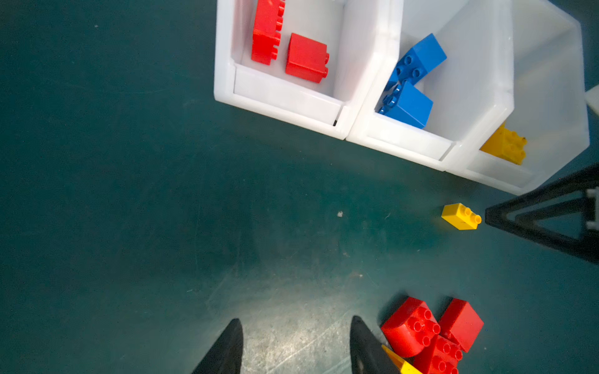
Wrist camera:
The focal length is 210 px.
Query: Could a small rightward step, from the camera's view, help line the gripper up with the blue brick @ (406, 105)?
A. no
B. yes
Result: B. yes
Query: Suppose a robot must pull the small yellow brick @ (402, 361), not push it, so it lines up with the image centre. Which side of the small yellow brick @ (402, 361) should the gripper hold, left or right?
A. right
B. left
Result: B. left
